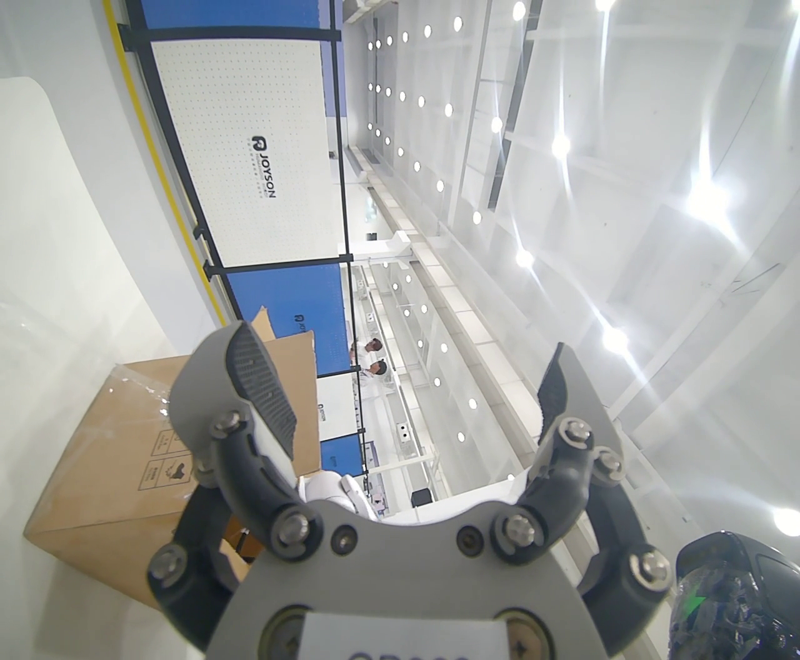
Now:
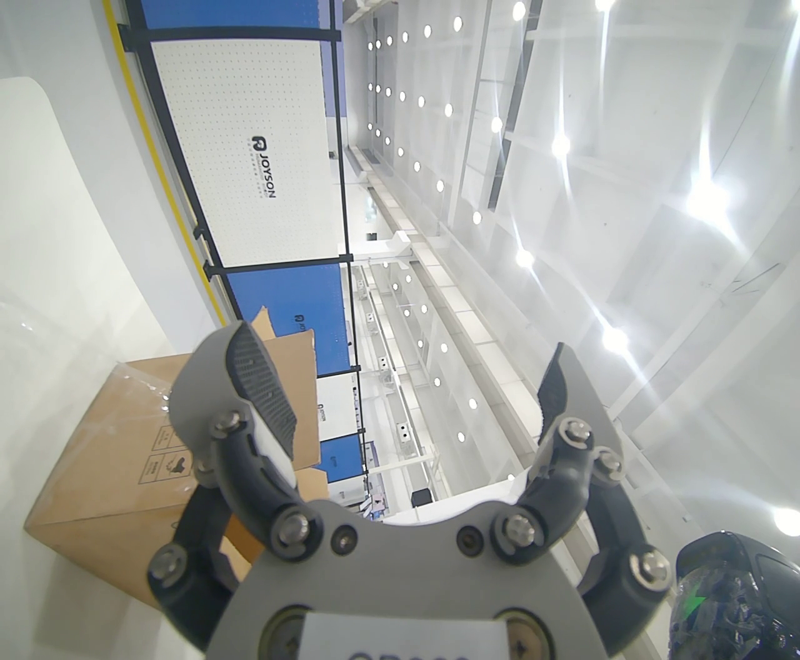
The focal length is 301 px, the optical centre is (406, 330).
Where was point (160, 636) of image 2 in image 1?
[160, 637]
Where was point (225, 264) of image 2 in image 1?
[225, 264]
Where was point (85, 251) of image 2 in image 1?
[84, 253]
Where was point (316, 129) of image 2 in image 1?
[316, 129]
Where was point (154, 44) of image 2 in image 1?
[154, 43]
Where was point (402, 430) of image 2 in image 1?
[402, 430]
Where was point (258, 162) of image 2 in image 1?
[258, 162]
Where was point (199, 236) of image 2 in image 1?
[198, 236]
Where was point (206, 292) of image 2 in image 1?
[206, 292]
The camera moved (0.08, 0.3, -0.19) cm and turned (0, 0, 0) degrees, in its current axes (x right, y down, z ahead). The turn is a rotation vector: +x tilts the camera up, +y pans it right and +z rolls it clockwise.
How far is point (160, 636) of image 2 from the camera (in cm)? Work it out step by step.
Same point in image 1: (160, 637)
Lens distortion: too large to triangulate
Estimated depth ≈ 37.7 cm
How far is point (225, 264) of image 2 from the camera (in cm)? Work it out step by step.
Same point in image 1: (225, 264)
Lens distortion: small
Corrected for the turn = (225, 264) rotated by (0, 0, 0) degrees = (225, 264)
Shift in x = 225 - 225 = 0 px, too small to triangulate
Estimated depth ≈ 241.5 cm
